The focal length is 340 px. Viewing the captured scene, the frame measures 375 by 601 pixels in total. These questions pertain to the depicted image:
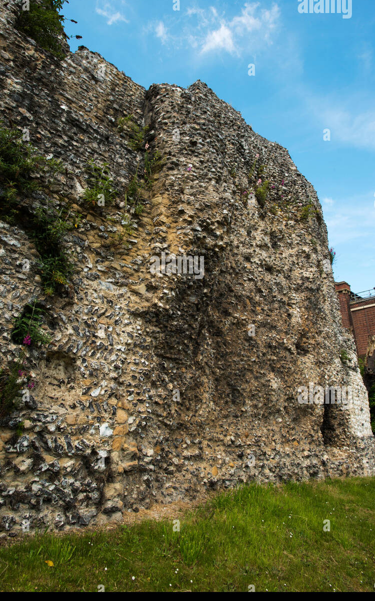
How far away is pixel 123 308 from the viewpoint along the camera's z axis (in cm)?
646

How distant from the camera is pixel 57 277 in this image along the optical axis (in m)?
5.46

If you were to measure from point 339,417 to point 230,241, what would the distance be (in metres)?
7.50

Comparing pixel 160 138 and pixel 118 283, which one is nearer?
pixel 118 283

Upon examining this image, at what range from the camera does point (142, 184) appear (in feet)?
25.9

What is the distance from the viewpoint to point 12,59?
6.23 meters

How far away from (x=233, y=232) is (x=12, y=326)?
680cm

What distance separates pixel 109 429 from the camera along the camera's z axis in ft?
17.9

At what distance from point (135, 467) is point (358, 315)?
122 ft

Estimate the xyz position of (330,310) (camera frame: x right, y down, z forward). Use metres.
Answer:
(5.53, 0.36, 13.23)

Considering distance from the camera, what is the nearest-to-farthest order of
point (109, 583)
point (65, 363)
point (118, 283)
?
point (109, 583) → point (65, 363) → point (118, 283)

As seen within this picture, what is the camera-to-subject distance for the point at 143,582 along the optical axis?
12.6 ft

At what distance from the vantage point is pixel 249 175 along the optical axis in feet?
37.5

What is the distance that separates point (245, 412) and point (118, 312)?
14.4 feet

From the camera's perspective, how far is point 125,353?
6.16 meters

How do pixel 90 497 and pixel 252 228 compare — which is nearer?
pixel 90 497

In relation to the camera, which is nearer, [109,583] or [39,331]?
[109,583]

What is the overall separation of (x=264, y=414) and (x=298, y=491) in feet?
6.17

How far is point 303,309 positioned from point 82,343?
26.6 feet

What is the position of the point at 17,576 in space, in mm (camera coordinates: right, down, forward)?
(-1695, 2753, 3392)

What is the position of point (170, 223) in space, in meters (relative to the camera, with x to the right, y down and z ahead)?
(-0.39, -1.76, 7.51)

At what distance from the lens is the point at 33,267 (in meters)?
5.37

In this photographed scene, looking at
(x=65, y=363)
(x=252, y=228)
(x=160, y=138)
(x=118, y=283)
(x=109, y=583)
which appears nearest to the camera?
(x=109, y=583)
